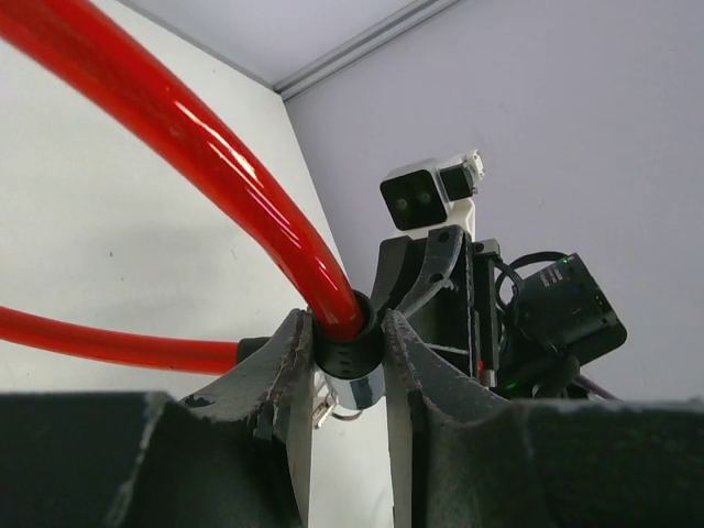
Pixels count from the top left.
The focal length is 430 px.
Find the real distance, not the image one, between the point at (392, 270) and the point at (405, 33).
That's roughly 60.7 centimetres.
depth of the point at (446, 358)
Maybe 22.8 centimetres.
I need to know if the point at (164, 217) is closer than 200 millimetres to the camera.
no
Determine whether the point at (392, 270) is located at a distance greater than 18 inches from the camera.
no
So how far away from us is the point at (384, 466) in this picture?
Its depth is about 61.5 centimetres.
